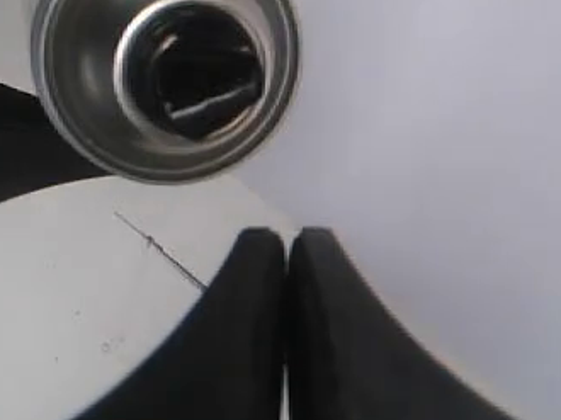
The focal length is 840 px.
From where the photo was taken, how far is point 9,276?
16.49 inches

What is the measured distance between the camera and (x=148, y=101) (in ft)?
0.69

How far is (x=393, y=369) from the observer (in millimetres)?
81

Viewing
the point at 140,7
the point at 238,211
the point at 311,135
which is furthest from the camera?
the point at 238,211

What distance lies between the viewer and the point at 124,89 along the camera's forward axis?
8.25 inches

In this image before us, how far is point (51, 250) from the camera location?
39.8 centimetres

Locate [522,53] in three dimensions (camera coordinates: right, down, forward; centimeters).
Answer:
(7.3, -4.7, 25.0)

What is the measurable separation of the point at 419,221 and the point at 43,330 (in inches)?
8.02

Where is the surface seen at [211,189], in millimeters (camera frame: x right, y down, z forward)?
(-27, -8, 332)

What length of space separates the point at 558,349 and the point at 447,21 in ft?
0.34

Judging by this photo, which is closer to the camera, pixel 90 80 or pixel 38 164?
pixel 90 80

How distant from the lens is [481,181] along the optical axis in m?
0.26

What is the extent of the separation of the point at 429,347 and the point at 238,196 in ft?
0.32

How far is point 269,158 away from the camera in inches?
12.35

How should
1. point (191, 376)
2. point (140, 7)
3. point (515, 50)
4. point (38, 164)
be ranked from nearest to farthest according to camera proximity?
1. point (191, 376)
2. point (140, 7)
3. point (515, 50)
4. point (38, 164)

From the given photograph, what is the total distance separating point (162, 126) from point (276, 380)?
129 mm

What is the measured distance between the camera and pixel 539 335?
0.24 meters

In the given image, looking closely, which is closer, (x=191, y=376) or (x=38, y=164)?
(x=191, y=376)

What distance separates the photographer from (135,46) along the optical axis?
207 millimetres

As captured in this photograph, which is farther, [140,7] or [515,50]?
[515,50]

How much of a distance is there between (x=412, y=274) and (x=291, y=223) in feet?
0.17

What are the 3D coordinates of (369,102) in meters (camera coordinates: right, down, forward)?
(0.031, -0.037, 0.286)

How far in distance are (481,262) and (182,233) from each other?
0.13 metres
